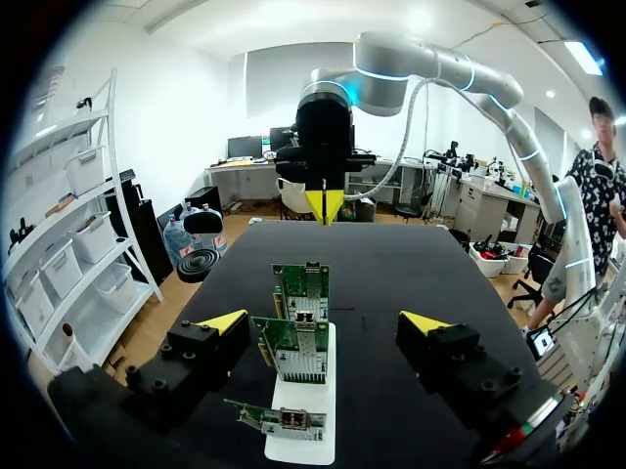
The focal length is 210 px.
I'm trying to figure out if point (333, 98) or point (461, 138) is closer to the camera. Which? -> point (333, 98)
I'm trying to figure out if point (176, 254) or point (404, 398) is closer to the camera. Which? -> point (404, 398)
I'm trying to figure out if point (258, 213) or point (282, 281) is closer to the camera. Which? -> point (282, 281)
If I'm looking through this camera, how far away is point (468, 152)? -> about 7.8 feet
